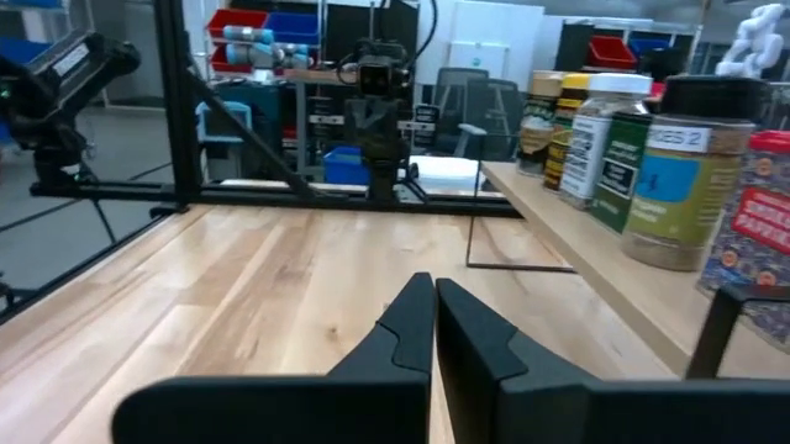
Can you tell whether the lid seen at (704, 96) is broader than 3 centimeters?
no
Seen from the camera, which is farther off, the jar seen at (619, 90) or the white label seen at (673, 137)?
the jar
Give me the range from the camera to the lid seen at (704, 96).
20.0 centimeters
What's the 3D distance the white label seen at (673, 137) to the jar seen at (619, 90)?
11.0 centimeters
